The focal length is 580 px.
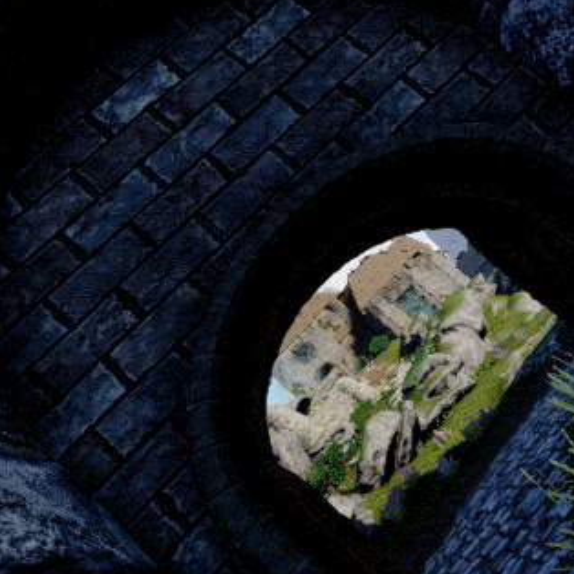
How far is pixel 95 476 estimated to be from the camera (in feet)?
7.60

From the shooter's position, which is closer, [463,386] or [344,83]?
[344,83]

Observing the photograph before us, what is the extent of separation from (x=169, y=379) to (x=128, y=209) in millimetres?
810

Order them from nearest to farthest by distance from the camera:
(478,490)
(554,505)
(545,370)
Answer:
(554,505), (478,490), (545,370)

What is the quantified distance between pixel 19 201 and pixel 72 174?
26cm

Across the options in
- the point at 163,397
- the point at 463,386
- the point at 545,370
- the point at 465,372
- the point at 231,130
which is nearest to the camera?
the point at 163,397

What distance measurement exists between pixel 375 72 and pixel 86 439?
2.13 metres

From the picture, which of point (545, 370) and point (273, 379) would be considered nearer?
point (545, 370)

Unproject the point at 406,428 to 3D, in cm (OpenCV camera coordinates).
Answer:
(382, 451, 1777)

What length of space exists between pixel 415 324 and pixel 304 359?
11.7m

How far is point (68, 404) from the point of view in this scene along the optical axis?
95.8 inches

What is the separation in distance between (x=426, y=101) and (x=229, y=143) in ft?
3.16

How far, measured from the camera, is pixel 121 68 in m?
3.03

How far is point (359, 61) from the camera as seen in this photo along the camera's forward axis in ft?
9.71

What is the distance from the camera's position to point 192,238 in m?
2.67

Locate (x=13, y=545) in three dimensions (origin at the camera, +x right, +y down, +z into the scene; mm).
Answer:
(-723, 700, 1591)

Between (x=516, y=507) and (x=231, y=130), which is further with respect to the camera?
(x=516, y=507)

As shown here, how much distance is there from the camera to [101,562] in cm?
178

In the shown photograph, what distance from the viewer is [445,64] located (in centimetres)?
292

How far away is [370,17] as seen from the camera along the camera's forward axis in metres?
3.05

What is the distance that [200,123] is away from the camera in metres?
2.89

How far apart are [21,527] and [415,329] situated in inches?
1564

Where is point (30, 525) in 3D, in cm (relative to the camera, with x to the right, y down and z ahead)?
(-72, 68, 168)
